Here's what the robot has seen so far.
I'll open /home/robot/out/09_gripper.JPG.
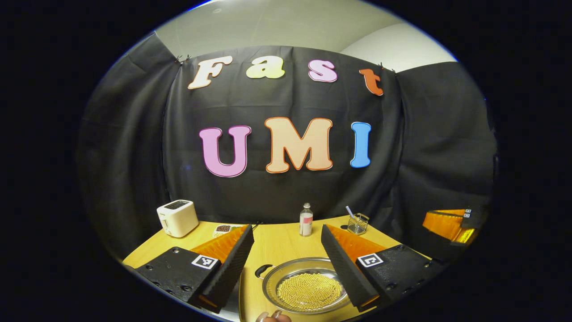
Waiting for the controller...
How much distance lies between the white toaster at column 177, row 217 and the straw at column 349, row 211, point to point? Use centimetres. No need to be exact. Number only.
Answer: 80
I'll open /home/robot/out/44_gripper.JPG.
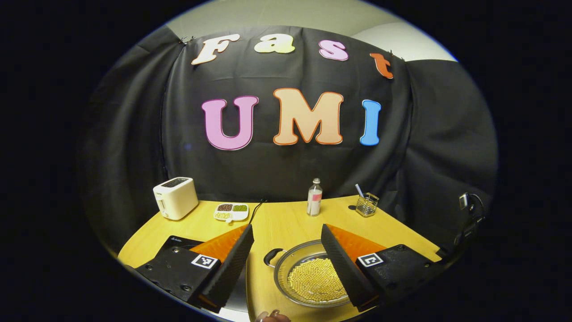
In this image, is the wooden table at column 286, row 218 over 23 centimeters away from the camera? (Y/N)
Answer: Y
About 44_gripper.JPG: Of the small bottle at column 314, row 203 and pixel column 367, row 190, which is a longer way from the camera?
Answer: pixel column 367, row 190
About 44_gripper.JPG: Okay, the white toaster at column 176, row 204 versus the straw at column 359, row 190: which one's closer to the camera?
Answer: white toaster
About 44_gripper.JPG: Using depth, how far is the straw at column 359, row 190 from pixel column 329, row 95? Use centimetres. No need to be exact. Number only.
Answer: 54
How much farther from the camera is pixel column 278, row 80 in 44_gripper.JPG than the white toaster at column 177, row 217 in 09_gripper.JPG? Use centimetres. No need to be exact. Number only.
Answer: 13
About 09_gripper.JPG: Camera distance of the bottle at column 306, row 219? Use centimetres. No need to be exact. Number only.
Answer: 58
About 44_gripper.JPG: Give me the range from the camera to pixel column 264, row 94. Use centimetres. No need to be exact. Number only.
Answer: 61
